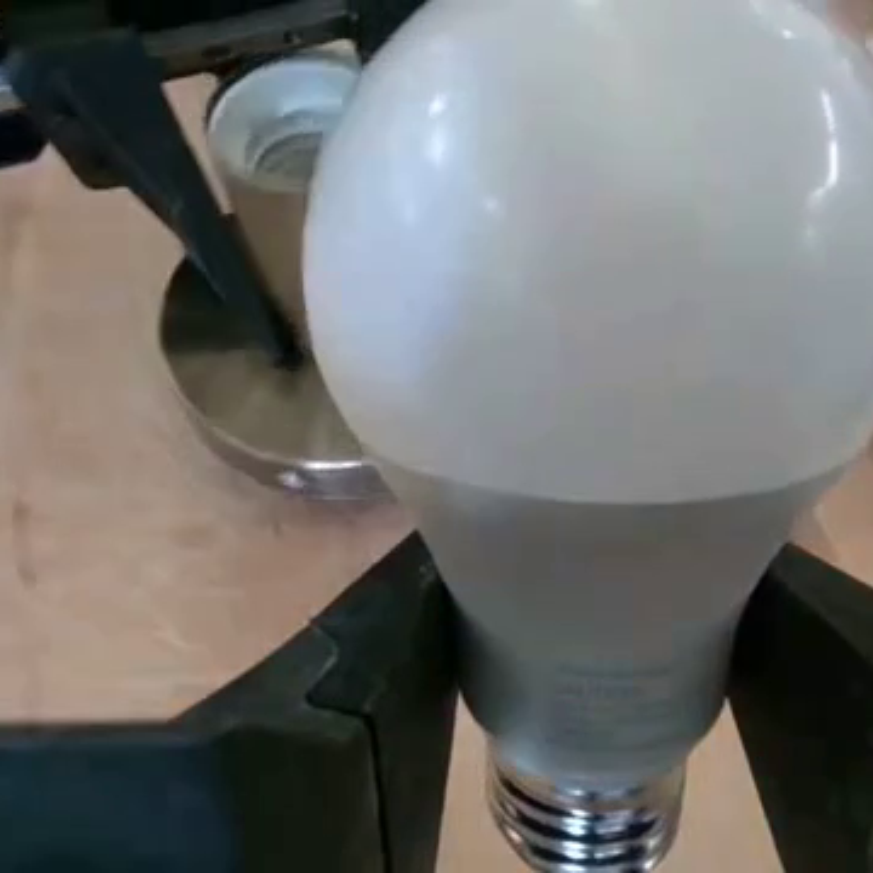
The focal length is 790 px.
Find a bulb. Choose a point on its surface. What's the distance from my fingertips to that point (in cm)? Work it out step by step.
Where the fingertips would meet: at (586, 574), depth: about 10.9 cm
Bulb: at (617, 217), depth: about 5.5 cm
Forward = object depth - fingertip depth = 5.5 - 10.9 = -5.4 cm
Right of the fingertips: about -0.3 cm
Down from the fingertips: about -3.4 cm
Straight-line distance = sqrt(forward^2 + right^2 + down^2) = sqrt((-5.4)^2 + (-0.3)^2 + (-3.4)^2) = 6.4 cm
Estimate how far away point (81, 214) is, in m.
0.29
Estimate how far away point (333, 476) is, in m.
0.20
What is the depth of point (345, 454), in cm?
20.0
